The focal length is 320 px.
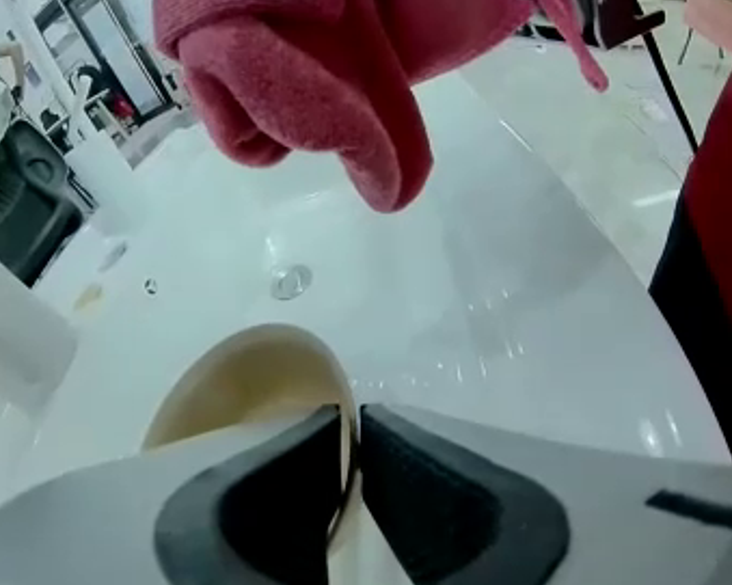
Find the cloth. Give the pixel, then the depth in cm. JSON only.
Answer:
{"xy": [294, 63], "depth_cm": 6.7}

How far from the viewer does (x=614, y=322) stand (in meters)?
0.12

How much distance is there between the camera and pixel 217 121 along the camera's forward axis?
0.260 ft

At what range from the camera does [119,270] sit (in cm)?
27.4

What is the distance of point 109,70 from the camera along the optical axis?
3.02m

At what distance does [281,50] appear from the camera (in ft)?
0.21

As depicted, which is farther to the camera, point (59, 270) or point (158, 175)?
point (158, 175)

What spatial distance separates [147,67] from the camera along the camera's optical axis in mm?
3108

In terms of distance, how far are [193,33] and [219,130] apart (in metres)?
0.03

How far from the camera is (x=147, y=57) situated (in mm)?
3019

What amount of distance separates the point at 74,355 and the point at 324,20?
29.8 centimetres

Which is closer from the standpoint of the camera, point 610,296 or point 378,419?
point 378,419

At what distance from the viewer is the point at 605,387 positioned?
11.2 centimetres

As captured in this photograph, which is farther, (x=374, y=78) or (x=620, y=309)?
(x=620, y=309)

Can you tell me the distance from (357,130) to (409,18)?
38mm

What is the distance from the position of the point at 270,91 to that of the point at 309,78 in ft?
0.03

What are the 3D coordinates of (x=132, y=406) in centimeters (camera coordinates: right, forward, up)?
(-14.5, 17.6, -7.7)

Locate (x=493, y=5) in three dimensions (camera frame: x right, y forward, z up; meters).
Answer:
(0.041, 0.073, 0.085)

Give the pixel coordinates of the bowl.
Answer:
(236,396)
